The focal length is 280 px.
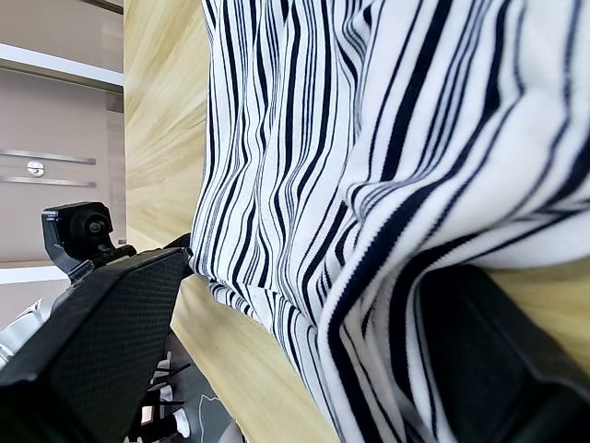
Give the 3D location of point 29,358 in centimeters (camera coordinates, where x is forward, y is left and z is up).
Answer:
(4.8, 4.6, -2.1)

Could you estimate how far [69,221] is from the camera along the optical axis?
0.26 metres

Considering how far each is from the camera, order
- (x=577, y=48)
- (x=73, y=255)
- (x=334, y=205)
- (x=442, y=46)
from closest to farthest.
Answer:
1. (x=577, y=48)
2. (x=442, y=46)
3. (x=334, y=205)
4. (x=73, y=255)

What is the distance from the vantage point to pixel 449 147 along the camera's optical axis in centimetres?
7.6

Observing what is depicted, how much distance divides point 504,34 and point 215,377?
28.5cm

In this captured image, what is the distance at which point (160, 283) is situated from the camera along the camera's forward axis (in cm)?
8.1

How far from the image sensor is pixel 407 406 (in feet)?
0.26

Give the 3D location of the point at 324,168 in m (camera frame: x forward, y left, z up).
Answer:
(0.102, -0.011, 0.025)

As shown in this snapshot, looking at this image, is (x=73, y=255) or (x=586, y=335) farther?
(x=73, y=255)

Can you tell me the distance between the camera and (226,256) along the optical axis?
0.19 m

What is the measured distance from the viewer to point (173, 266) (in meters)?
0.09

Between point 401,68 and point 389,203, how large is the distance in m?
0.04

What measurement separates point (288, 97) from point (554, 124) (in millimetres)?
98

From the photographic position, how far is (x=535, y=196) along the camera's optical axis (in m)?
0.06

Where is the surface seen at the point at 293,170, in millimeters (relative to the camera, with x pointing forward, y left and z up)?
(119, 1, 29)

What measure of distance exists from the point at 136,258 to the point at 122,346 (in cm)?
2.4

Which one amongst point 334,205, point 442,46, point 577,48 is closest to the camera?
point 577,48

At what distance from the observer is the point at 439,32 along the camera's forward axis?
0.245ft

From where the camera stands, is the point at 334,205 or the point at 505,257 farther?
the point at 334,205

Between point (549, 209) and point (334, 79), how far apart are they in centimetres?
7.6

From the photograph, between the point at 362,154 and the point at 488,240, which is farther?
the point at 362,154

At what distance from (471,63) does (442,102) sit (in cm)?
1.1

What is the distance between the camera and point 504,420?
0.05 m
